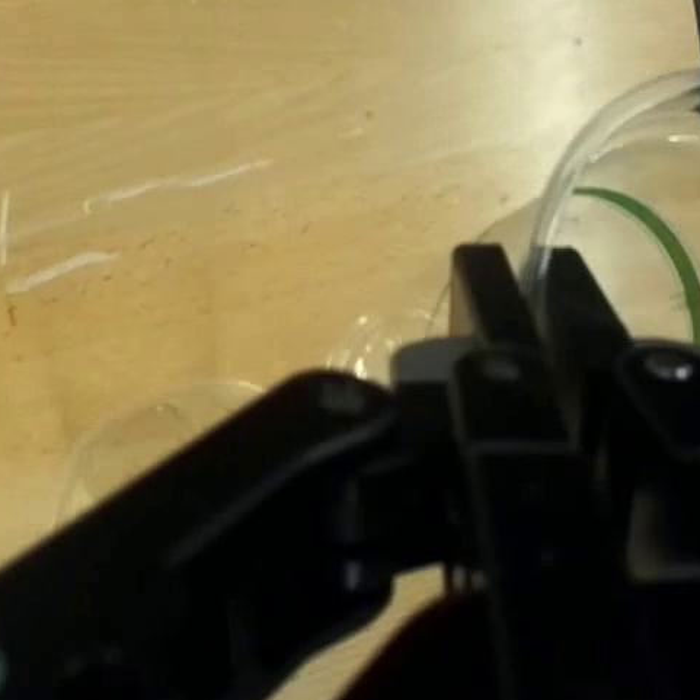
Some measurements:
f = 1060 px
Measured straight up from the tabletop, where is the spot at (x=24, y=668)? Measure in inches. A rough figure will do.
14 inches
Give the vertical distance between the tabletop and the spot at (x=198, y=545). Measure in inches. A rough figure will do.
13 inches
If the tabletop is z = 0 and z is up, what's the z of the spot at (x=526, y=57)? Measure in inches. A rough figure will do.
0 inches
